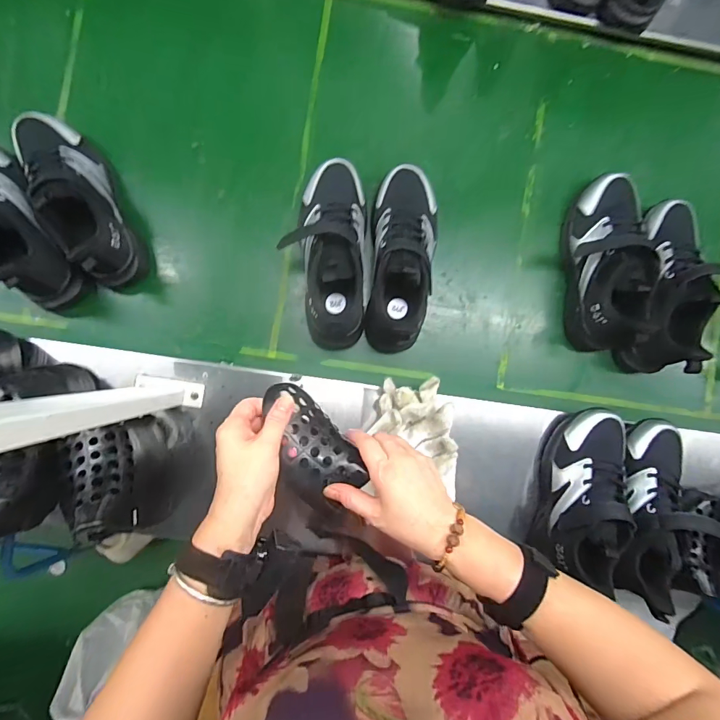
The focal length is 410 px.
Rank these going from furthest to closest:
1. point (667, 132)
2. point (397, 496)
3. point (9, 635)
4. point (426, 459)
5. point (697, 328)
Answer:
point (9, 635)
point (667, 132)
point (697, 328)
point (426, 459)
point (397, 496)

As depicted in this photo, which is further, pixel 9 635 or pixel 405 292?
pixel 9 635

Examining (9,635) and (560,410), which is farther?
(9,635)

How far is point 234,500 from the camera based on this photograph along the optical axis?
0.337 meters

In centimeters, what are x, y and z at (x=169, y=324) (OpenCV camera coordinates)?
(-27.1, -5.0, 57.8)

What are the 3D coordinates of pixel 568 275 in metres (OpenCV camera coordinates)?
(0.308, -0.125, 0.603)

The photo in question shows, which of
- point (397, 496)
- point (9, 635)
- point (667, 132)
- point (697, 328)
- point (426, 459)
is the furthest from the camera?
point (9, 635)

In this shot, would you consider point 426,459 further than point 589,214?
No

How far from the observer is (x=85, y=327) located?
1.838 ft

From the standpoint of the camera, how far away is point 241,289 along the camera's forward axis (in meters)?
0.584

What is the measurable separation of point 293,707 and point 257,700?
25 millimetres

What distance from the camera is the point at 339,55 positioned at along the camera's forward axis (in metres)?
0.581

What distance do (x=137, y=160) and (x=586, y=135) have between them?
652 mm

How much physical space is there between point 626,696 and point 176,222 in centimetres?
68.4

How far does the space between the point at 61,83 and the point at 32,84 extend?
3.6 centimetres

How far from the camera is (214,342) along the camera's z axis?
1.902 ft

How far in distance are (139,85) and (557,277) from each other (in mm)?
653

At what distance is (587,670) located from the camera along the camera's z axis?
30.1 centimetres

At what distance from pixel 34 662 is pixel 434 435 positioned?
1.621 metres

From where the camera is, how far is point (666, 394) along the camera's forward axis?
66.6 cm

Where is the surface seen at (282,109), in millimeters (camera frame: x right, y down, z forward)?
(-112, -362, 586)

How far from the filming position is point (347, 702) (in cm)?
24.6

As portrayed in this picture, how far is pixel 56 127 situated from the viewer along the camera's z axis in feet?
1.701
